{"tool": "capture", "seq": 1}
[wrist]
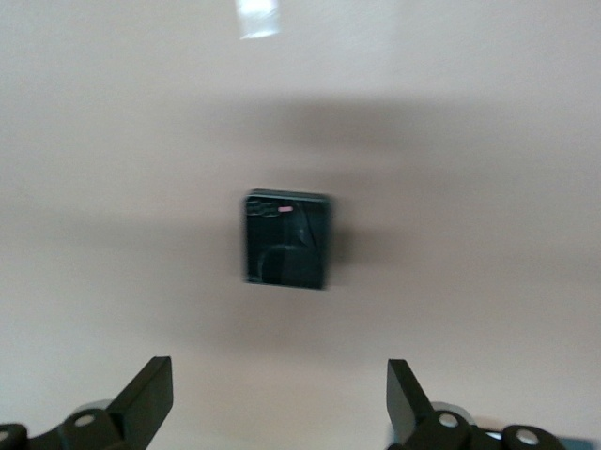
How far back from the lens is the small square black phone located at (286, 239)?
29.7 cm
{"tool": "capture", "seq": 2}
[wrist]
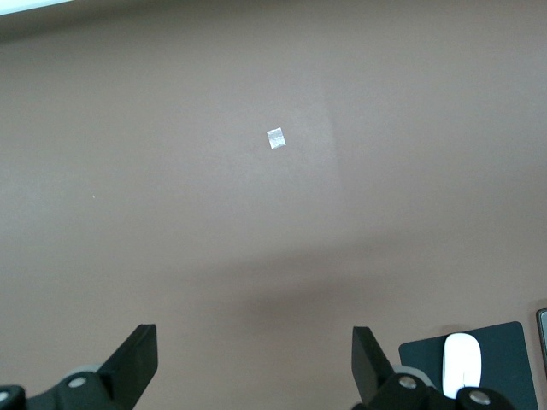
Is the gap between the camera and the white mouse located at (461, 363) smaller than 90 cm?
yes
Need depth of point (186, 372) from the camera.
56.9 cm
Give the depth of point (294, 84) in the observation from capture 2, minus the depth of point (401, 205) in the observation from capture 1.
24.2 cm
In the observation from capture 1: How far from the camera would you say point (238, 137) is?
28.2 cm
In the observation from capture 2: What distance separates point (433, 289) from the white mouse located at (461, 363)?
12.5 cm
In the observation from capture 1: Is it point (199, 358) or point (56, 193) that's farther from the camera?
point (199, 358)
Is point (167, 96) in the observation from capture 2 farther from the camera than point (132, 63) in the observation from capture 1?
yes
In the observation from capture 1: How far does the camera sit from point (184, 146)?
29.0 cm
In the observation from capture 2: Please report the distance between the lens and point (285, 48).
52.7 cm
